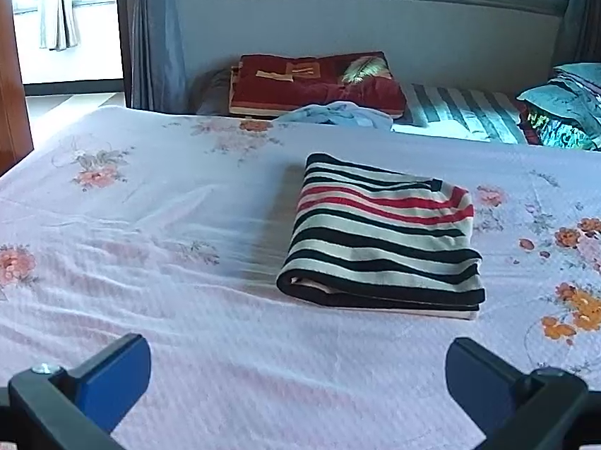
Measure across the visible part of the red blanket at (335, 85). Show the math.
Real size ≈ 61.7 cm
Opposite edges: (229, 86), (399, 85)
Apparent size = √((399 - 229)² + (86 - 85)²) = 170 px
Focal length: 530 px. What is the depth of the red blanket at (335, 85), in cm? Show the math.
Depth = focal length · real size / apparent size = 530 · 61.7 / 170 = 192.4 cm
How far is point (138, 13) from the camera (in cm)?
206.4
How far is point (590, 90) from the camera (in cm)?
148.7
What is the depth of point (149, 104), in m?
2.224
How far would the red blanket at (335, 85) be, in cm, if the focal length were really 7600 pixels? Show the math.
Depth = focal length · real size / apparent size = 7600 · 61.7 / 170 = 2758.4 cm
